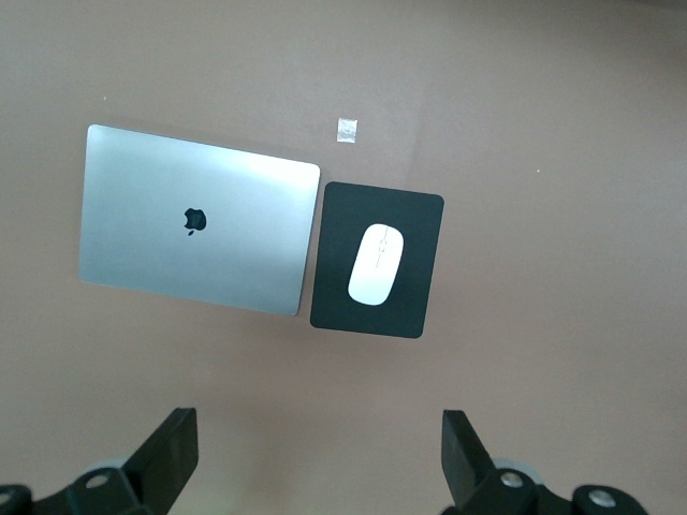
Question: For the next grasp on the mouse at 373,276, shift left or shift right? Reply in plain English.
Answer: To grasp the mouse at 373,276, the jaws have to slide right.

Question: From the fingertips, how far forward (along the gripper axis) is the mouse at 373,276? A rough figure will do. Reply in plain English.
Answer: The forward offset of the mouse at 373,276 from the gripper's fingertips along the tool axis is 42 centimeters.

